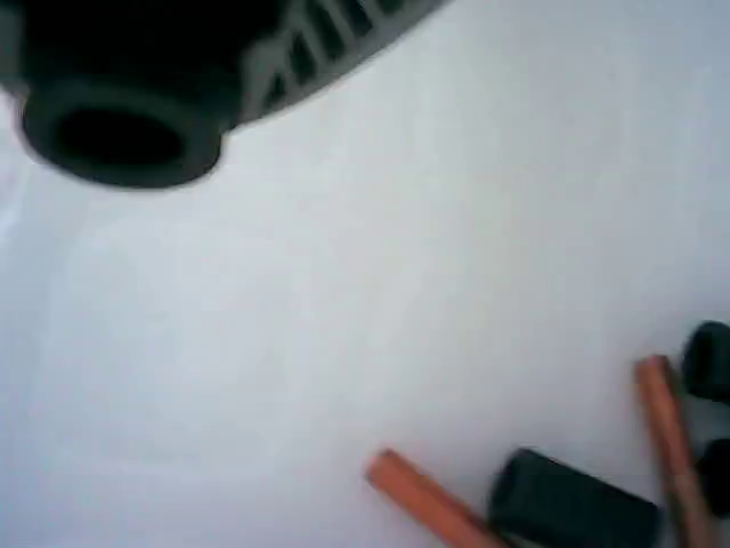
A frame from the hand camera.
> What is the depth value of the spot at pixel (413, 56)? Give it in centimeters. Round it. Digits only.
24
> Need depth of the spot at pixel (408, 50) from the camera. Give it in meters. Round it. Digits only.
0.24
